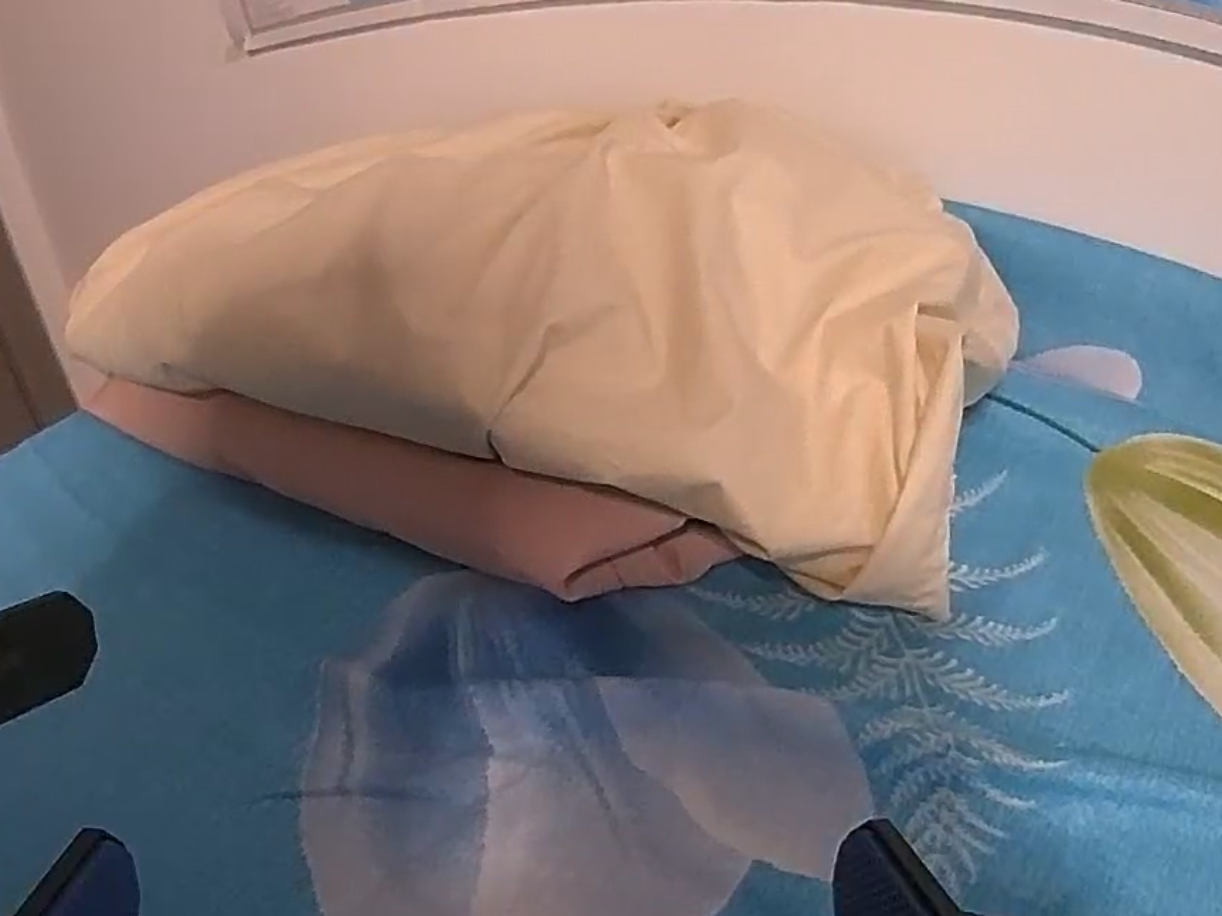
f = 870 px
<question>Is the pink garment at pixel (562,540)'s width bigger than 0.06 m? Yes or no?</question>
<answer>no</answer>
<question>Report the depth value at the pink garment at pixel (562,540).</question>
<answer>Seen from the camera, the pink garment at pixel (562,540) lies at a depth of 21.8 cm.</answer>
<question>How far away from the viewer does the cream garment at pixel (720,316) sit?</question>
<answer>The camera is separated from the cream garment at pixel (720,316) by 19.8 cm.</answer>
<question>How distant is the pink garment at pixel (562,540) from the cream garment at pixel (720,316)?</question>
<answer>Measured in 3D, the distance from the cream garment at pixel (720,316) to the pink garment at pixel (562,540) is 6.8 cm.</answer>
